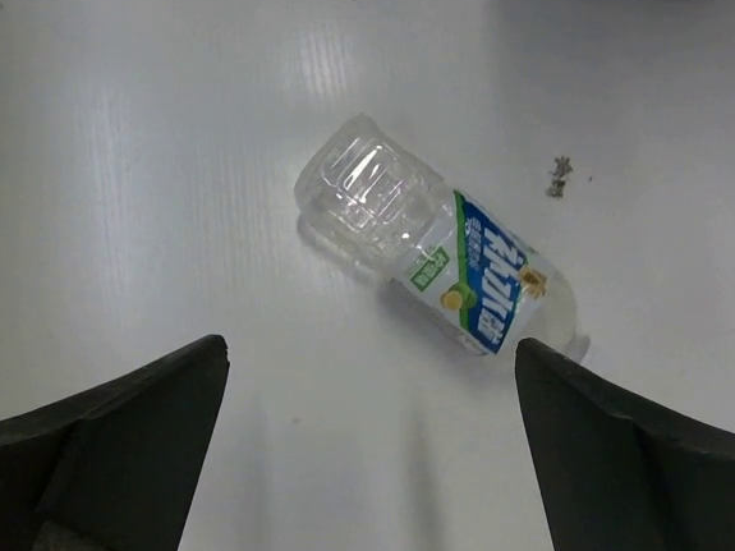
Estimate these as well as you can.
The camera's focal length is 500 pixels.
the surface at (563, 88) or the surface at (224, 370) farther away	The surface at (563, 88)
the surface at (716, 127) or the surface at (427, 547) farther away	The surface at (716, 127)
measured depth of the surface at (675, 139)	13.4 in
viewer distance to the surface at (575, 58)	13.4 in
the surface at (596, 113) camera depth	13.3 in
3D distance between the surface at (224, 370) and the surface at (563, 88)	11.8 in
